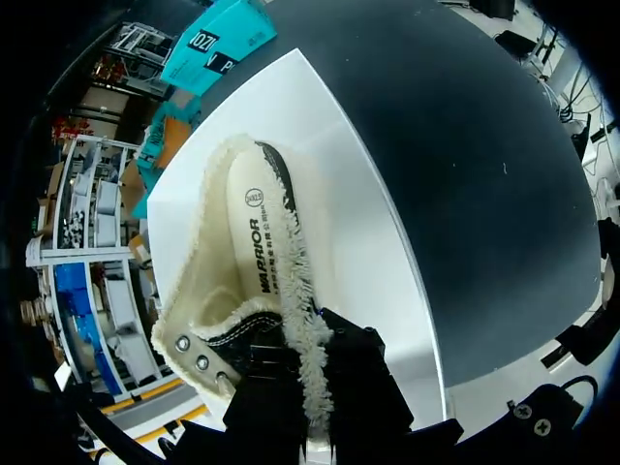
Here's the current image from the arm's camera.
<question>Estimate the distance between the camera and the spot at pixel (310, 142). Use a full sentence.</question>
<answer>From where the picture was taken, the spot at pixel (310, 142) is about 268 mm away.</answer>
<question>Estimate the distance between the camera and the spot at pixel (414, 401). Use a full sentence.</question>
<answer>From where the picture was taken, the spot at pixel (414, 401) is about 166 mm away.</answer>
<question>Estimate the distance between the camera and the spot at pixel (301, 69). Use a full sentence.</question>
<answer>From where the picture was taken, the spot at pixel (301, 69) is about 140 mm away.</answer>
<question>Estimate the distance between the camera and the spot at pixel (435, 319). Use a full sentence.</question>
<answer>From where the picture was taken, the spot at pixel (435, 319) is about 200 mm away.</answer>
